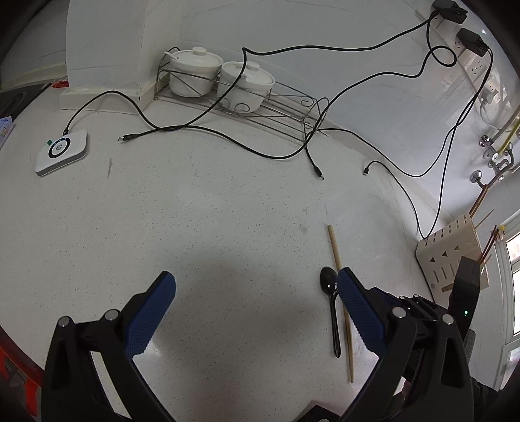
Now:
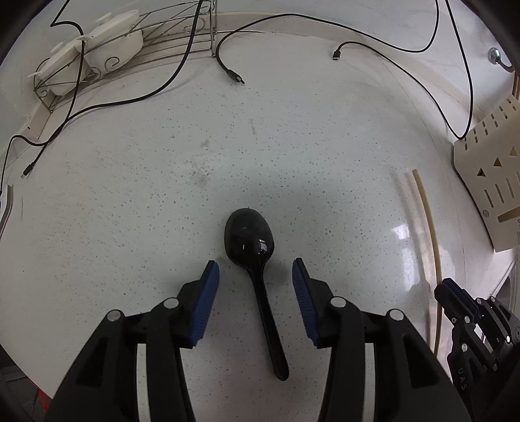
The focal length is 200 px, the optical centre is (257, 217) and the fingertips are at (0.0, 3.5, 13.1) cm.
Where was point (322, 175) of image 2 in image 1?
[351, 247]
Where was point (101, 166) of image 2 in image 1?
[235, 189]
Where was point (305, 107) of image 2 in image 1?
[348, 205]
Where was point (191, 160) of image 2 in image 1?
[299, 217]
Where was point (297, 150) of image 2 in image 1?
[343, 229]
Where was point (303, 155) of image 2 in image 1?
[345, 232]
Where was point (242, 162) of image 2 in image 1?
[322, 228]
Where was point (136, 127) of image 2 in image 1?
[262, 176]
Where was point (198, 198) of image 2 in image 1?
[302, 238]
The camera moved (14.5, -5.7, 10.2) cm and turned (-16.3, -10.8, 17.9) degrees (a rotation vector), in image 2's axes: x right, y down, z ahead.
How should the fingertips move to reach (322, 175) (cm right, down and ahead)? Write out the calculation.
In image 1: (351, 247)
Lens distortion: too large to triangulate
Depth: about 15.0 cm
Right of the camera: about 5.2 cm
Down from the camera: about -3.4 cm
From the fingertips = (right, down, depth) - fingertips = (5.2, -3.4, 15.0) - (0.0, 3.5, 13.1) = (5.2, -6.9, 1.9) cm
Would closing now pinch that exact spot? no
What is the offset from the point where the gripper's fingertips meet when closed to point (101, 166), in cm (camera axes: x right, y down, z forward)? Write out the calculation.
In image 1: (235, 189)
Lens distortion: too large to triangulate
Depth: about 14.2 cm
Right of the camera: about -14.7 cm
Down from the camera: about -4.9 cm
From the fingertips = (right, down, depth) - fingertips = (-14.7, -4.9, 14.2) - (0.0, 3.5, 13.1) = (-14.7, -8.4, 1.1) cm
Would closing now pinch that exact spot? no
